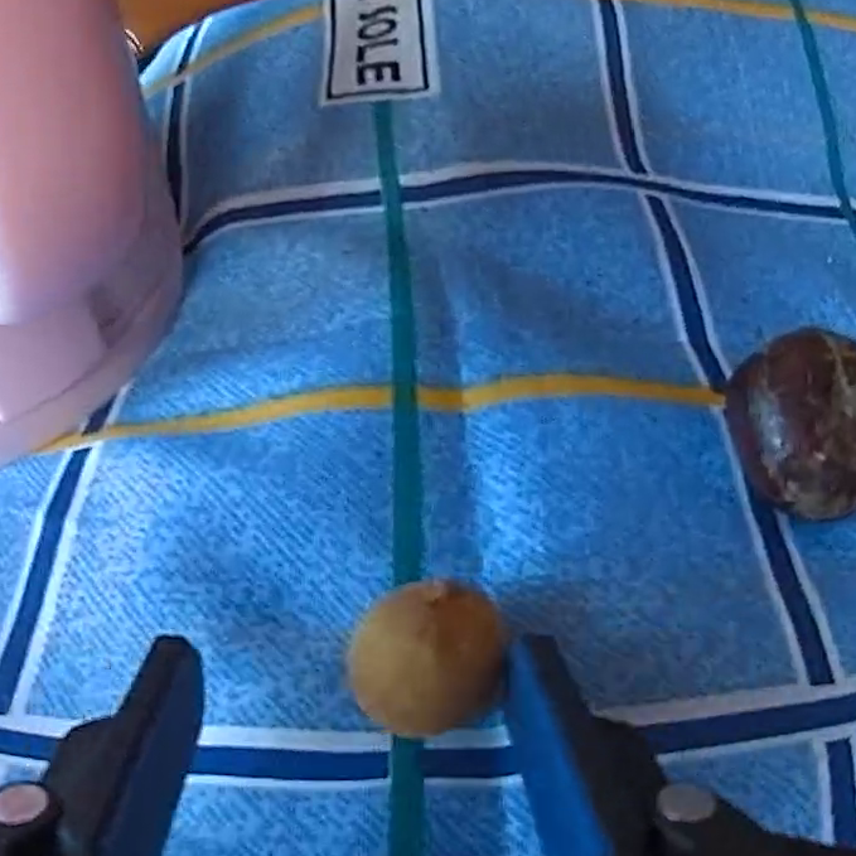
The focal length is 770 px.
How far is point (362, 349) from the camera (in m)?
0.18
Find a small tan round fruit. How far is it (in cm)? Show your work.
Position in the image: (425, 656)
Endpoints: (426, 580), (426, 736)
Span in the image = 736 - 580 = 156 px
Real span: about 2.6 cm
Distance = focal length * real span / span in the image = 770 * 2.6 / 156 = 12.8 cm
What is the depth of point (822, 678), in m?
0.12
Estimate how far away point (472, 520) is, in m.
0.15
